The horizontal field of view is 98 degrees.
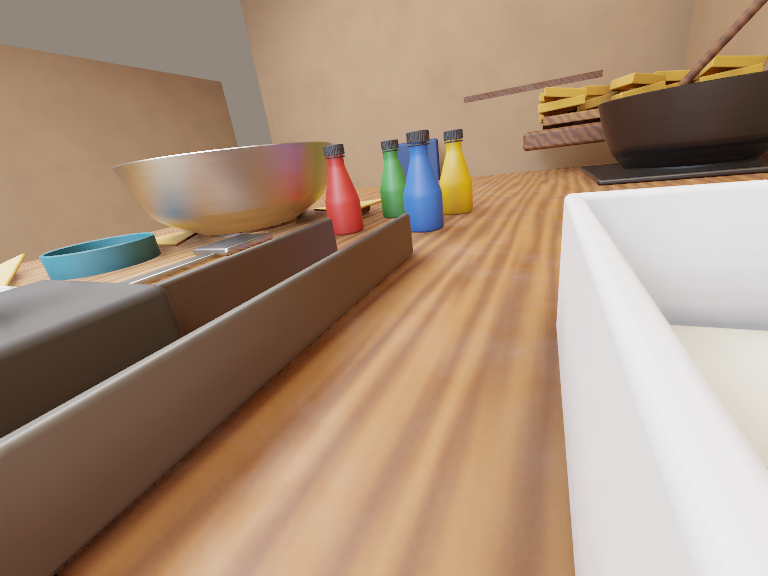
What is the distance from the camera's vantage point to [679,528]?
2.7 cm

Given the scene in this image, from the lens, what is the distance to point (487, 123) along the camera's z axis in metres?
1.82

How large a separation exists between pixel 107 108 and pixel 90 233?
0.74 meters

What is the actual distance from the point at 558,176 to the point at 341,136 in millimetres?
1631

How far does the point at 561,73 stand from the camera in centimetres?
162.0

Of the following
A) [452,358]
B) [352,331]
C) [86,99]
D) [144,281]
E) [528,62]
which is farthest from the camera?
[86,99]

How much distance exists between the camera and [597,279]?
70 millimetres

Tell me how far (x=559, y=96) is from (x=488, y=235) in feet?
2.60

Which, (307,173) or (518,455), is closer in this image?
(518,455)

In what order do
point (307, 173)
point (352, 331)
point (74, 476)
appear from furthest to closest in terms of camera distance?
point (307, 173) > point (352, 331) > point (74, 476)

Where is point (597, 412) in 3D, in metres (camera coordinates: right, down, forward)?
(0.039, 0.023, 0.062)

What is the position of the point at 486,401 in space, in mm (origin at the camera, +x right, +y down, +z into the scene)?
(44, 49, 145)

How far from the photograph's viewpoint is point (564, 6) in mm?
1527

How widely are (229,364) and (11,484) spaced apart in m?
0.07

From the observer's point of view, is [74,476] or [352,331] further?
[352,331]

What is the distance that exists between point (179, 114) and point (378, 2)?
5.001 feet

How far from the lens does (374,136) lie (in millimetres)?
2091

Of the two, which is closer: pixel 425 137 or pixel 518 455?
pixel 518 455

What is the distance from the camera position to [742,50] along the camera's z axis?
0.94m

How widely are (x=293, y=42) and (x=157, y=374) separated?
252.6 cm

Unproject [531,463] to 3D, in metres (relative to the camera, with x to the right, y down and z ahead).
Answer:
(0.050, 0.060, 0.115)

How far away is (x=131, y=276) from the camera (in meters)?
0.37

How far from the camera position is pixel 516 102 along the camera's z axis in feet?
5.69
